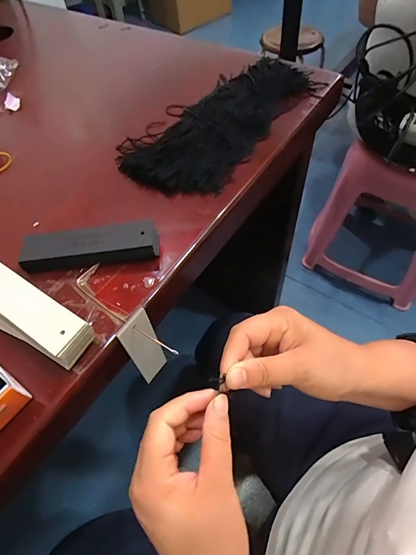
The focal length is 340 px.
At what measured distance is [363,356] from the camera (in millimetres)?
267

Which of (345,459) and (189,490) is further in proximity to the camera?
(345,459)

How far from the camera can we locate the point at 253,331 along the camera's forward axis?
10.15 inches

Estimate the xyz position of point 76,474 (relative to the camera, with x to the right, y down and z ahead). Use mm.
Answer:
(-325, 484, 846)

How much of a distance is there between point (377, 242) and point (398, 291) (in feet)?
0.823

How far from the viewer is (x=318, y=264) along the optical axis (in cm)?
110.1

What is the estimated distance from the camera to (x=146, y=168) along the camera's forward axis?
0.375 meters

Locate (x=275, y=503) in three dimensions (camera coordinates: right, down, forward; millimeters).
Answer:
(95, 321, 487)

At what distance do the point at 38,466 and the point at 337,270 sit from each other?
0.967 metres

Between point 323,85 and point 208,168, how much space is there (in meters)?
0.232

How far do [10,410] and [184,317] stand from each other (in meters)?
0.771

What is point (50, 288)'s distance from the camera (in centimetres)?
31.9

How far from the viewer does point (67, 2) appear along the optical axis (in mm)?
1925

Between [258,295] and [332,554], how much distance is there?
2.397 ft

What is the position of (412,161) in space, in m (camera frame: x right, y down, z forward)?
(0.428, -0.242, 0.720)

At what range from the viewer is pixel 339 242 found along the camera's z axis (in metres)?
1.186

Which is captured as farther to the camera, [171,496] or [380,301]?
[380,301]

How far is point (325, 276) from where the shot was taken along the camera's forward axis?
1.141m

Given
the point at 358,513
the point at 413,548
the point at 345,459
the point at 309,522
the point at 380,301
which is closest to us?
the point at 413,548

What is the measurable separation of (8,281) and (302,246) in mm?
1226

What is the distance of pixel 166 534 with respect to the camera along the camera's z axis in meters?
0.197

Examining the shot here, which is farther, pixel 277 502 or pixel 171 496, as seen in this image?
pixel 277 502

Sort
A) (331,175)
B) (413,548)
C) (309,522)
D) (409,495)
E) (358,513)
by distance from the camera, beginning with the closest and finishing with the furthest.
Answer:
(413,548) < (409,495) < (358,513) < (309,522) < (331,175)
